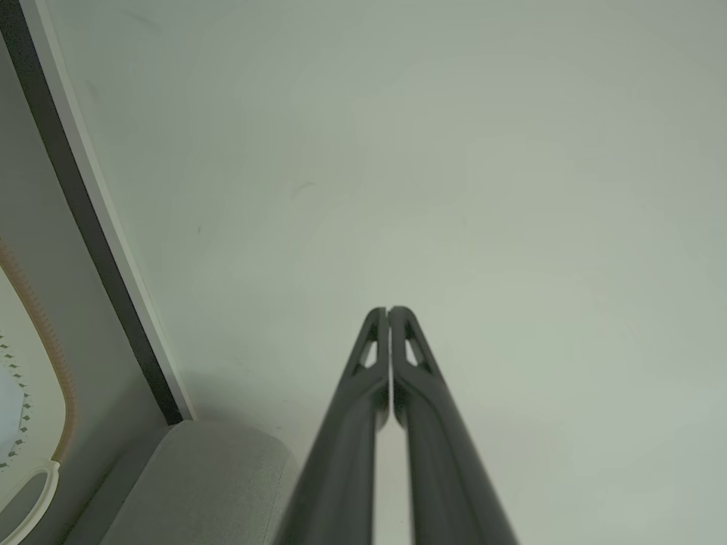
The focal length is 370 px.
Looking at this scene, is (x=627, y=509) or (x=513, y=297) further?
(x=627, y=509)

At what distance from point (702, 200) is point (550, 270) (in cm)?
23.6

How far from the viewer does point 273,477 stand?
621 mm

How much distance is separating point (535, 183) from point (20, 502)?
0.853 meters

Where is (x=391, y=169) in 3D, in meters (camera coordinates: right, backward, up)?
(0.042, -0.536, 0.149)

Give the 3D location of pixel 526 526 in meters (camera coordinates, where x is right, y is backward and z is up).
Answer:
(0.462, -0.973, -0.720)

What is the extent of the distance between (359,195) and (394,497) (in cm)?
79.2

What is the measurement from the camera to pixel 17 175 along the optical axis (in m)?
0.504

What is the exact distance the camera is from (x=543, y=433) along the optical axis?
789 millimetres

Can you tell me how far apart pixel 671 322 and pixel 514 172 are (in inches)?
16.53

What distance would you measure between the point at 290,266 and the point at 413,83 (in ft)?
1.095

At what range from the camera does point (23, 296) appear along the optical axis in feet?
1.193

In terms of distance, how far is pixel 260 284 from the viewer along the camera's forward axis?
2.123ft

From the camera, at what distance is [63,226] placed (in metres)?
0.578

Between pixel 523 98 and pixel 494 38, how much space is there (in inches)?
3.22

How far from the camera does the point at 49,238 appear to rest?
553 millimetres

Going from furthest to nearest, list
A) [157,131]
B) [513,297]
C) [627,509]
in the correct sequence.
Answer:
[627,509], [513,297], [157,131]

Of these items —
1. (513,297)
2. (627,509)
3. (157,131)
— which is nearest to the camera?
(157,131)

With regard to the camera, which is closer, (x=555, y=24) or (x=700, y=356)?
(x=555, y=24)

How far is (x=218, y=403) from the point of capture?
811 mm

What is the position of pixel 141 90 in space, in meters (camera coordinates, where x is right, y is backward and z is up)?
(-0.295, -0.505, 0.244)

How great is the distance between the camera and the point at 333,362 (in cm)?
72.8
